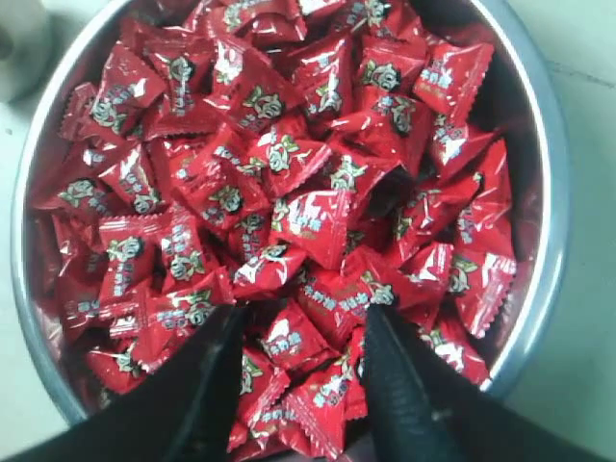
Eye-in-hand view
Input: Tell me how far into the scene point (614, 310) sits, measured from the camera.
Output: It's about 171 mm away.
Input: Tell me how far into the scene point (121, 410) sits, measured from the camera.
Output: It's about 71 mm away.
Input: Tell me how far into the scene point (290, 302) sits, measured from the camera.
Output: It's about 193 mm away.
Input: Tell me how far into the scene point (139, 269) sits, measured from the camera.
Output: It's about 211 mm away.
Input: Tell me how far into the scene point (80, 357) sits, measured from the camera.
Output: It's about 216 mm away.
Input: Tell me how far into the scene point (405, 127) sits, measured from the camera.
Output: It's about 176 mm away.
